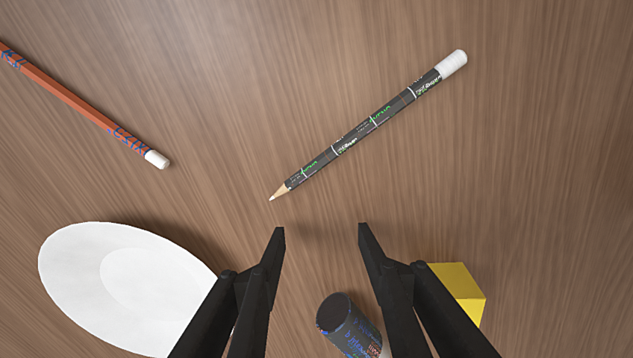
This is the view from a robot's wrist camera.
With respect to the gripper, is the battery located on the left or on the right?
right
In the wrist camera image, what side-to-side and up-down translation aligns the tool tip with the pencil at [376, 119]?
About 0.029 metres right and 0.077 metres up.
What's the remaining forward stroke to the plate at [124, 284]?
About 0.032 metres.
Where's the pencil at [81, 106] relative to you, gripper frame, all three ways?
You'd move 0.141 metres left, 0.084 metres up and 0.002 metres forward.
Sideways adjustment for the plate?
From here, 0.172 metres left.
